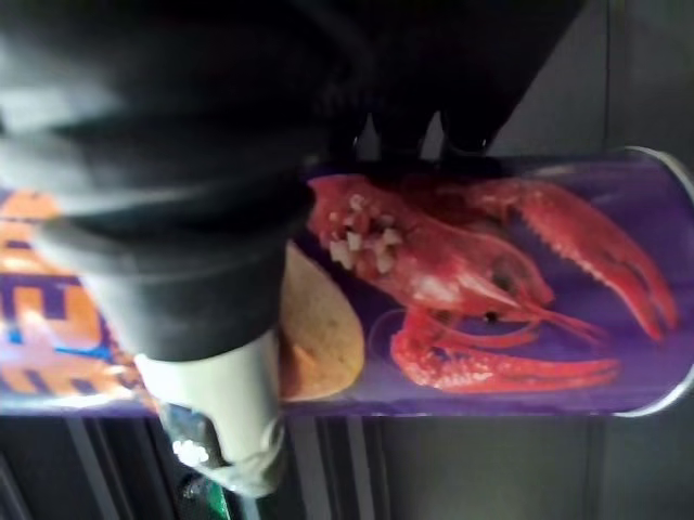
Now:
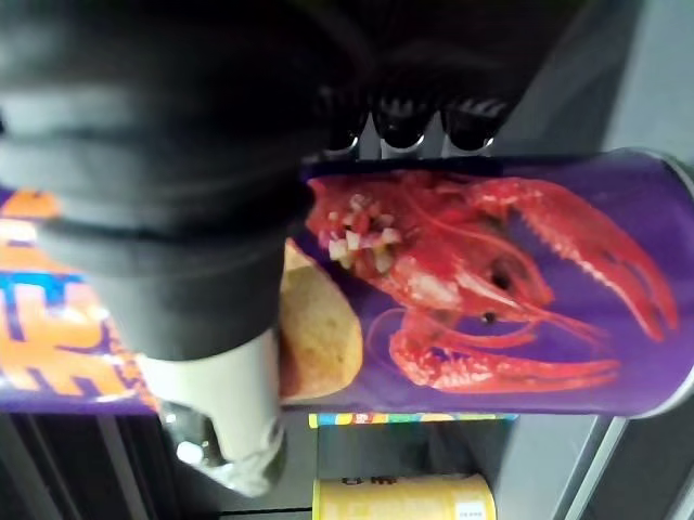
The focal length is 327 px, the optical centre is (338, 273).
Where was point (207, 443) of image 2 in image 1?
on the gripper
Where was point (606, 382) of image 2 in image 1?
moved
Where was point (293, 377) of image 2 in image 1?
moved
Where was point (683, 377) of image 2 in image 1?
moved
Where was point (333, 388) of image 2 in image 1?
moved
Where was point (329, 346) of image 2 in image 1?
moved
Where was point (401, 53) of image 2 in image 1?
on the gripper
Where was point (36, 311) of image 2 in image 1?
moved
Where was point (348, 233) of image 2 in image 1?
moved
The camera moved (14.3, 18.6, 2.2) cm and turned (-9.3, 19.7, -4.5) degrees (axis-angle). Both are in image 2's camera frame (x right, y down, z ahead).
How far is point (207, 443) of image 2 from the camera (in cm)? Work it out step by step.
Same point in image 1: it moves with the camera, so can't triangulate
Estimated depth: about 7.0 cm
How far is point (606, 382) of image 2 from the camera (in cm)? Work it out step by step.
Same point in image 1: it moved, so can't triangulate
Estimated depth: about 8.9 cm
